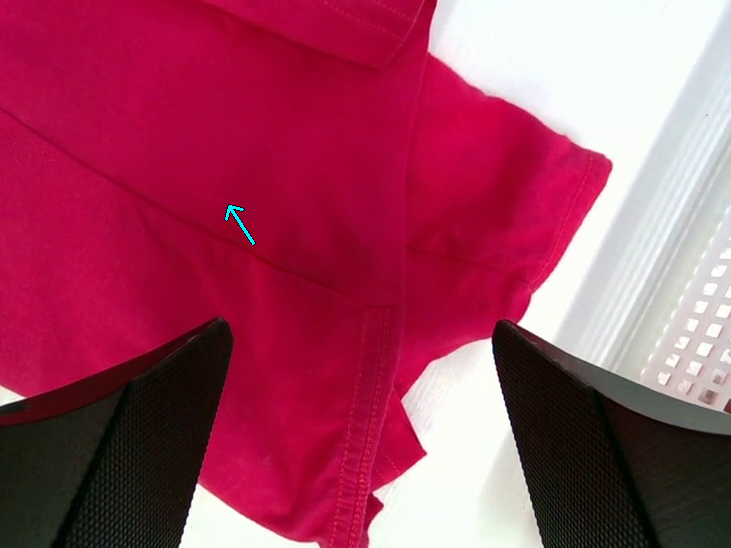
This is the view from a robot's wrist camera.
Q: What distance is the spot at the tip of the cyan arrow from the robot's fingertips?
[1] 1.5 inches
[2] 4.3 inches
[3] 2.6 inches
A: 3
